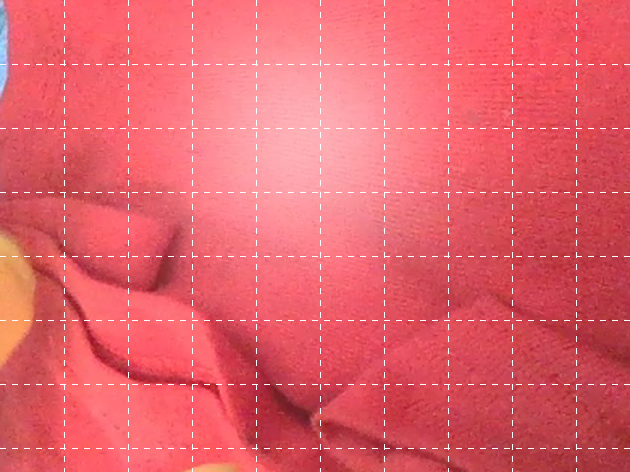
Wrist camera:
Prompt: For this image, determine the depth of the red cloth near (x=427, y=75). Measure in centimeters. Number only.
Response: 10

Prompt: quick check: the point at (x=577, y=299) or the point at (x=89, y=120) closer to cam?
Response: point at (x=577, y=299)

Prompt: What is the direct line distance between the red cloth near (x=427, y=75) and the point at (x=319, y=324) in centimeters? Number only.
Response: 4

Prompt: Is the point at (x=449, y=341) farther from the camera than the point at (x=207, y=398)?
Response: No.

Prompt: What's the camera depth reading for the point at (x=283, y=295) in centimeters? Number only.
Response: 11

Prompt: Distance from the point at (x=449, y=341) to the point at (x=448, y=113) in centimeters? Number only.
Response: 4

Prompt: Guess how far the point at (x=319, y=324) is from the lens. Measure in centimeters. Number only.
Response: 11

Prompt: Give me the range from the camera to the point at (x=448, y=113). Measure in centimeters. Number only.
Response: 10

